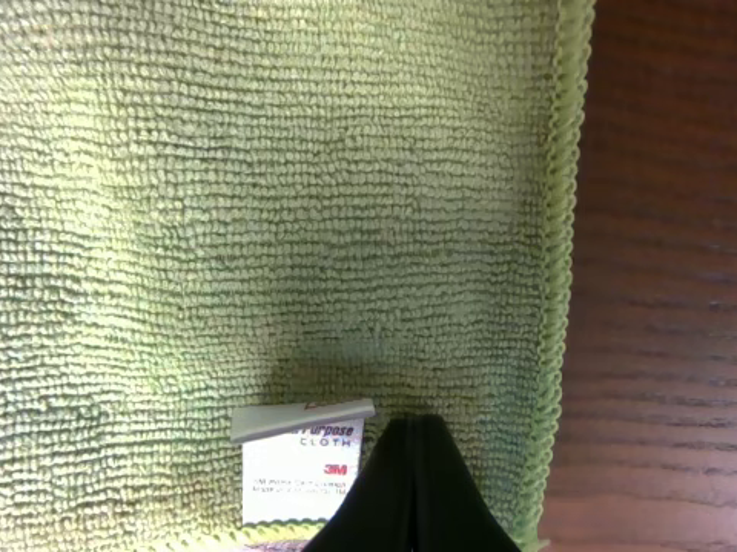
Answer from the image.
Prompt: Is the camera closer to pixel <63, 75> than to pixel <699, 468>? Answer in JSON.
Response: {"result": true}

Prompt: How much distance lies between pixel <63, 75> and pixel <395, 468>, point to point? In inches, please. Answer in JSON.
Response: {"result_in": 2.9}

Prompt: Is pixel <163, 138> out past 1 in from the camera? Answer in JSON.
Response: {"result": true}

Prompt: distance camera pixel <395, 468>
In inches, please. Answer in JSON.
Response: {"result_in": 2.9}

Prompt: At what distance from the camera does pixel <56, 236> appear? In inches, please. Answer in JSON.
Response: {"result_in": 3.2}

Prompt: Find the real distance, not the image one, between pixel <699, 468> and pixel <56, 236>. In inches, please. Answer in JSON.
Response: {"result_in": 5.0}

Prompt: Looking at this photo, what's the depth of pixel <341, 216>? In inches, please. Answer in JSON.
Response: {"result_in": 3.2}

Prompt: what is distance of pixel <283, 351> to the camera
In inches, please. Answer in JSON.
Response: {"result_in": 3.4}

